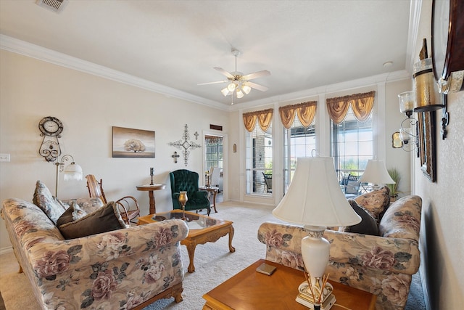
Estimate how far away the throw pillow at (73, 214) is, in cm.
168.9
